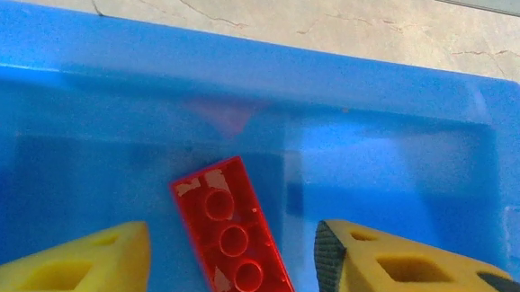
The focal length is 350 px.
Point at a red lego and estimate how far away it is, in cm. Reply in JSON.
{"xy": [237, 252], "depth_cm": 14.3}
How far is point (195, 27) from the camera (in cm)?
18.7
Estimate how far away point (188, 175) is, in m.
0.163
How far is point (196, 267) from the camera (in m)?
0.160
